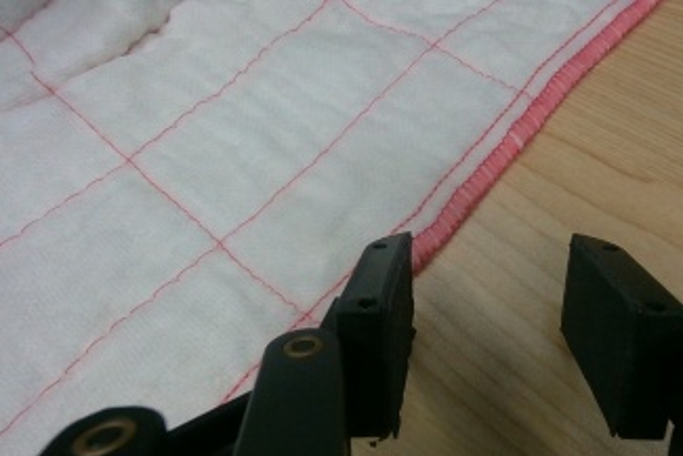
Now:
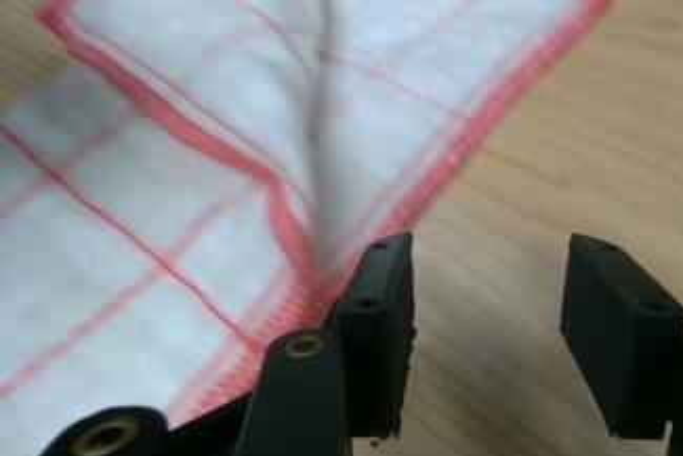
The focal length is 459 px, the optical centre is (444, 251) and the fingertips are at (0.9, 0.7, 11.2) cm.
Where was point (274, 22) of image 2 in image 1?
out of view
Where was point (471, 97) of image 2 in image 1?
[538, 76]
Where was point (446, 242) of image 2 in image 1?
[513, 233]
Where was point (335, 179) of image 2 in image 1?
[393, 156]
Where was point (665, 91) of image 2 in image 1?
out of view
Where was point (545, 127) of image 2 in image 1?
[619, 114]
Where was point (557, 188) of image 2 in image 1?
[636, 183]
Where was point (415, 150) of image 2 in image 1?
[478, 130]
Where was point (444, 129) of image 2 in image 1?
[509, 109]
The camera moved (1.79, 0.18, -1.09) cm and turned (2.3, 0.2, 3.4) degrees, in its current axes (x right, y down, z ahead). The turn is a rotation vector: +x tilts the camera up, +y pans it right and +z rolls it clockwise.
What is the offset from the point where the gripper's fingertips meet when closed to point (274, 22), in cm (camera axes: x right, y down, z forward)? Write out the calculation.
Same point in image 1: out of view, so can't triangulate
Depth by eye ≈ 17.7 cm
Right of the camera ≈ -6.6 cm
Down from the camera ≈ -9.0 cm
From the fingertips = (right, down, depth) − fingertips = (-6.6, -9.0, 17.7) − (0.9, 0.7, 11.2) = (-7.5, -9.7, 6.5) cm
Between the fingers? no
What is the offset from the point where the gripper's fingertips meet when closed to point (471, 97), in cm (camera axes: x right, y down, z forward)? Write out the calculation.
Same point in image 1: (538, 76)
Lens distortion: small
Without the rotation = (538, 76) rotated by (-2.3, -0.2, -3.4) degrees = (525, 92)
Shift in x = 525 − 471 = 54 px
Pixels from centre = 525 − 444 = 81 px
Depth = (focal length × move right − pixels from centre × move ahead) ÷ shift = (459 × 1.79 − 81 × (-1.09)) ÷ 54 = (821.61 − (-88.29)) ÷ 54 = 909.9 ÷ 54 = 16.8 cm
Right of the camera = (x − centre x) × depth ÷ focal length = (471 − 444) × 16.8 ÷ 459 = 1.0 cm
Down from the camera = (y − centre y) × depth ÷ focal length = (97 − 251) × 16.8 ÷ 459 = -5.6 cm
From the fingertips = (right, down, depth) − fingertips = (1.0, -5.6, 16.8) − (0.9, 0.7, 11.2) = (0.1, -6.3, 5.6) cm
Between the fingers? no
